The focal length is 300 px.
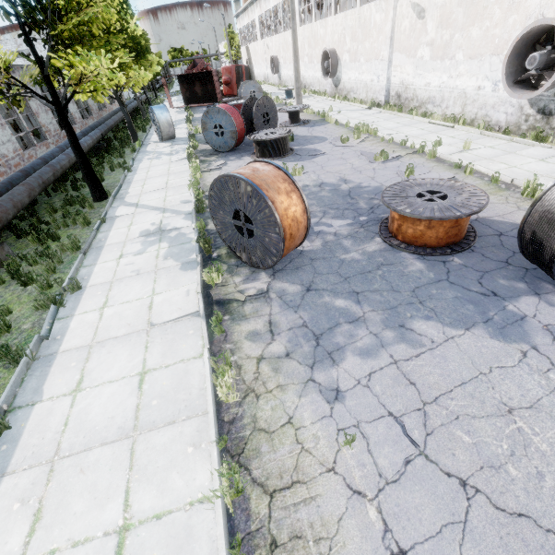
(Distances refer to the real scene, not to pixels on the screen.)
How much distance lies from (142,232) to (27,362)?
15.1ft

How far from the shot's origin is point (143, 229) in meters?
8.89

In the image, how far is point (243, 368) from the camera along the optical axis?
4514 mm

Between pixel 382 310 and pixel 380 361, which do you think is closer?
pixel 380 361

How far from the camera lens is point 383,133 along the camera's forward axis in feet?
46.1

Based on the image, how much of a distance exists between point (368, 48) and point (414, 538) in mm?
24307

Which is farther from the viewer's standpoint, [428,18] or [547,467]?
[428,18]

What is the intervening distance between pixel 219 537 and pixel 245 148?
50.6ft

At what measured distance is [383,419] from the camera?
3.63 m

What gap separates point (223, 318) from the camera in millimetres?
5432

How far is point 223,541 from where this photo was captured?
2.81 meters

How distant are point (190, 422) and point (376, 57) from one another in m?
22.8

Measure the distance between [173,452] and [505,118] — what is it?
15.7 m

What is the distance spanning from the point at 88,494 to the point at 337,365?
342 cm

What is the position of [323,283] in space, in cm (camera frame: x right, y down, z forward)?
(91, 12, 588)

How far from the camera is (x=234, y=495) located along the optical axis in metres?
3.17

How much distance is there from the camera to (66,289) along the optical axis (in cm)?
656

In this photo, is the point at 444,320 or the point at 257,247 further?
the point at 257,247

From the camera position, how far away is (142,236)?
854 centimetres

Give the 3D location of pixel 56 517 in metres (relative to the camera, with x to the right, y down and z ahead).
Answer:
(-2.44, 2.65, 3.25)

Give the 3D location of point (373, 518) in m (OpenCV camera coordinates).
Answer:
(0.95, 2.38, 2.92)

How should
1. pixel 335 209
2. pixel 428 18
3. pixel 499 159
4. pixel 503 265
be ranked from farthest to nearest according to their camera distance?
pixel 428 18 → pixel 499 159 → pixel 335 209 → pixel 503 265

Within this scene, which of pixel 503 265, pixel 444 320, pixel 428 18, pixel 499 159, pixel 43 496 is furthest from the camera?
pixel 428 18
